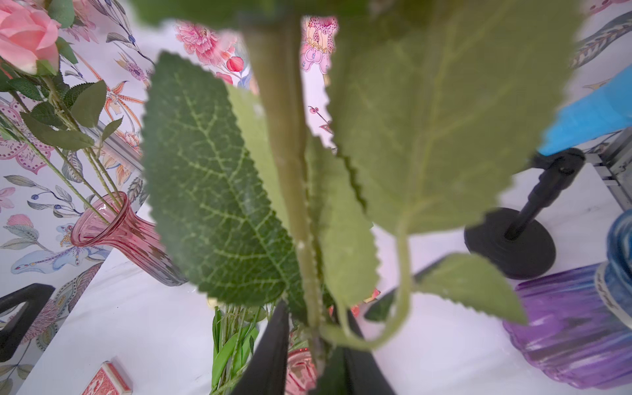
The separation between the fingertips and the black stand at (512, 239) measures 16.0 inches.
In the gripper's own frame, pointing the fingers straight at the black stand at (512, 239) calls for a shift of 12.5 inches to the right and 5.2 inches down.
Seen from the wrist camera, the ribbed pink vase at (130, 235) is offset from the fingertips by 12.7 inches to the left.
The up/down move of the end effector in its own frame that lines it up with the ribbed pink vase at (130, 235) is 6.2 inches down.
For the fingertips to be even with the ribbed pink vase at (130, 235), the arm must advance 10.0 inches.
